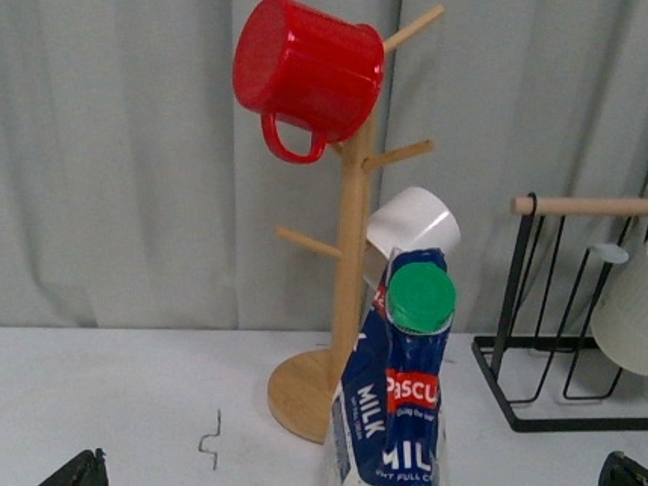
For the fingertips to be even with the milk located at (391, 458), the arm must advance 13.3 centimetres.
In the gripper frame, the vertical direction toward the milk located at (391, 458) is down.
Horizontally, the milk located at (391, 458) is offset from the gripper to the right.
